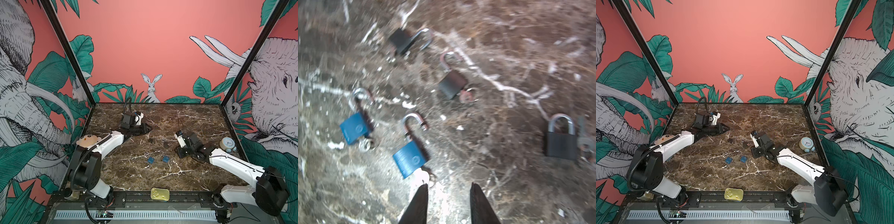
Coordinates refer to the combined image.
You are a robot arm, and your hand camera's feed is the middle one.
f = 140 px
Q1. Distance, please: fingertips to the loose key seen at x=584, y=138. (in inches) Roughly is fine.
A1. 7 inches.

